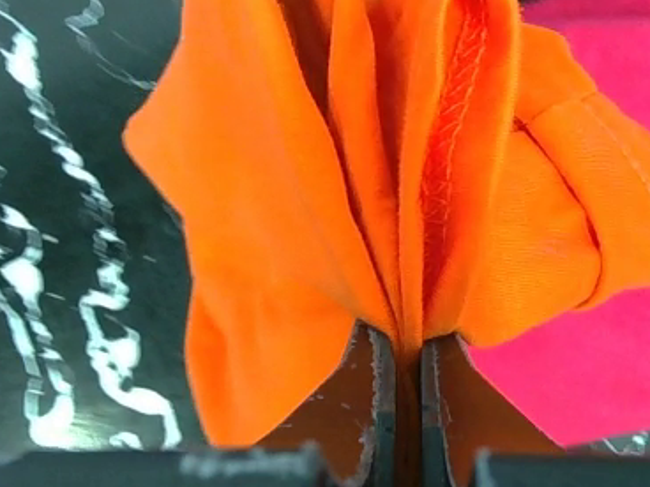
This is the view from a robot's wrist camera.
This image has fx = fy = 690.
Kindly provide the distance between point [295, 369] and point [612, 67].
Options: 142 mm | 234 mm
234 mm
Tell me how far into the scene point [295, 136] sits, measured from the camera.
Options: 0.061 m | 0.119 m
0.119 m
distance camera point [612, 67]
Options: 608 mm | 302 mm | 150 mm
302 mm
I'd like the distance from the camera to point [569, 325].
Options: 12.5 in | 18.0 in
12.5 in
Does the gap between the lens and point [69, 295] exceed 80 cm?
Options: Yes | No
No
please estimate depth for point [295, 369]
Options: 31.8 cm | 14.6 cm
14.6 cm
